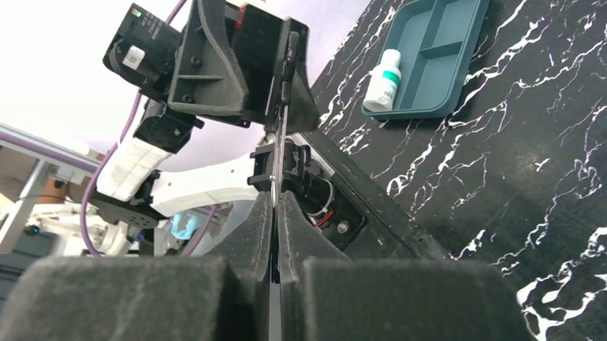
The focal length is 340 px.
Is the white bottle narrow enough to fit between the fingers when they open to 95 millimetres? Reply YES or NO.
YES
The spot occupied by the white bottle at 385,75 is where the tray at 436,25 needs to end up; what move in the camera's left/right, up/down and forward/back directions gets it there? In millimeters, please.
84 millimetres left, 81 millimetres down and 5 millimetres back
